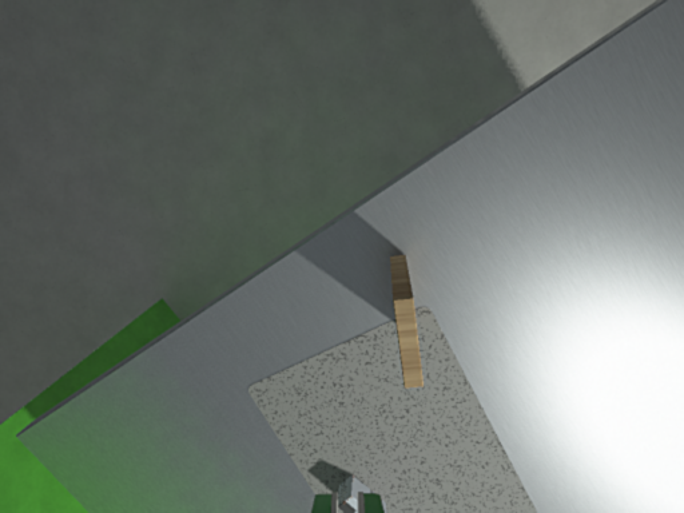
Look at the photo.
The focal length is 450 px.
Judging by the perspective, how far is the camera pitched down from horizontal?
73°
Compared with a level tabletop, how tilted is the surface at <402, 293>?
88°
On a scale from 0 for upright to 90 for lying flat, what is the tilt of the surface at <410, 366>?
90°
